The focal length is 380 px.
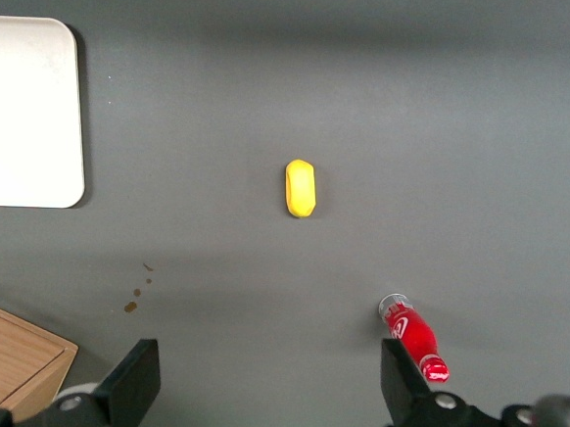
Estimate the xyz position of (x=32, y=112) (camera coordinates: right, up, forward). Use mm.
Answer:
(-367, 148, 550)

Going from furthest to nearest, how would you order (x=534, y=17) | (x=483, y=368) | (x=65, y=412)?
(x=483, y=368), (x=534, y=17), (x=65, y=412)

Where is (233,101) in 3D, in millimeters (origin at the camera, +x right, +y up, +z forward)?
(-75, 163, 552)

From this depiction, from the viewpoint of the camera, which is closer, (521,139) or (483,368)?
(521,139)

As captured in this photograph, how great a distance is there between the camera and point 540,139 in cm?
56.2

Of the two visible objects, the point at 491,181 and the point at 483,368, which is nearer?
the point at 491,181

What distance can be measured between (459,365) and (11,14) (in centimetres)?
86.3

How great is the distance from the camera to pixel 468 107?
0.554m

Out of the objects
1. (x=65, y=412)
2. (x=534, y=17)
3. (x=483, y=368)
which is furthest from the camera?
(x=483, y=368)

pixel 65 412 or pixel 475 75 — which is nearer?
pixel 65 412

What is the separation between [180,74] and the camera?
546 millimetres

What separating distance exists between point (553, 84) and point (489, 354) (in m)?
0.433

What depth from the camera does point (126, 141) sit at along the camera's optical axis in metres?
0.560

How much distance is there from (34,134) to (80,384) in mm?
406

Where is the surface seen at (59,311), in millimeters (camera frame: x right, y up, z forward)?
(-361, -158, 601)

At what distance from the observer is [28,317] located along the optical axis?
0.602 m

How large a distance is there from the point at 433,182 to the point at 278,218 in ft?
0.794

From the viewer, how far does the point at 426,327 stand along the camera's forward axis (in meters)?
0.491

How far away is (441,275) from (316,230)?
0.212 meters

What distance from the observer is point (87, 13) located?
53.2 centimetres

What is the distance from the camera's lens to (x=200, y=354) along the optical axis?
2.007 feet

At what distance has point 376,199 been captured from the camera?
0.574 metres

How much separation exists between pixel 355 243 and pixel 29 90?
52.8cm
